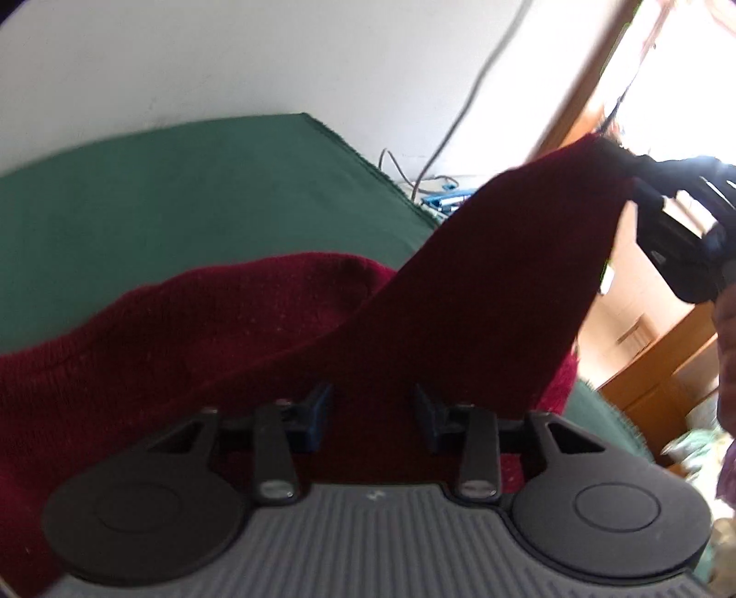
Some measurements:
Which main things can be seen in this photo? Dark red fabric, green surface, black grippers, white wall, cable, a hand
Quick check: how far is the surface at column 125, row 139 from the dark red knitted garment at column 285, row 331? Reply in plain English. It's about 310 mm.
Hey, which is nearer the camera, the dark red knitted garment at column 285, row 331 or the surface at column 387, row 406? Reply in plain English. I'd say the surface at column 387, row 406.
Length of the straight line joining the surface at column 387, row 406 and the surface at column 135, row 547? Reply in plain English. Approximately 114 mm.
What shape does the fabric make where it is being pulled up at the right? It rises into a slanted peak that narrows toward the point where it is held.
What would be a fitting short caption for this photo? Gripper lifting dark red fabric
